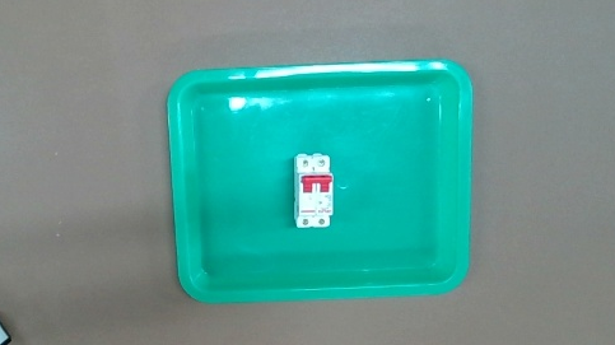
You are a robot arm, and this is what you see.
the green tray width - 33.1 cm
